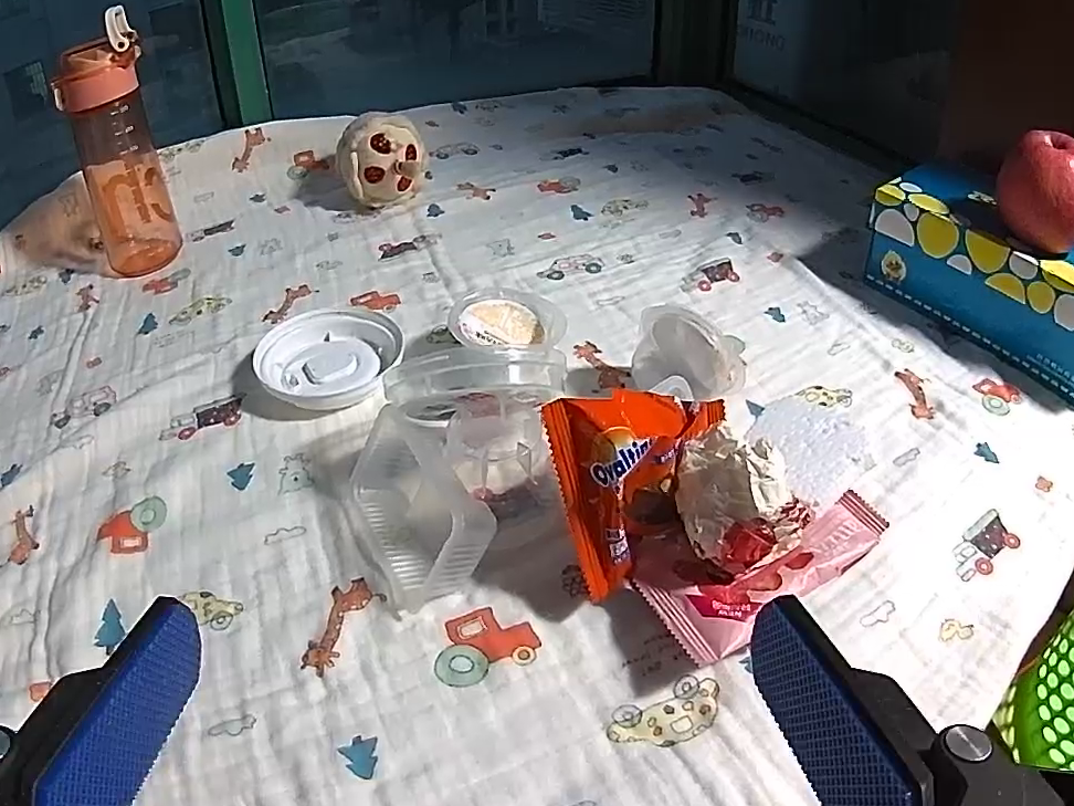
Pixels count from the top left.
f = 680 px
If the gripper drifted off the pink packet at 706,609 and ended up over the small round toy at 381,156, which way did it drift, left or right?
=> left
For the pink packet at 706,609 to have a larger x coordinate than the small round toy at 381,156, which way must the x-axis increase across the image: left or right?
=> right
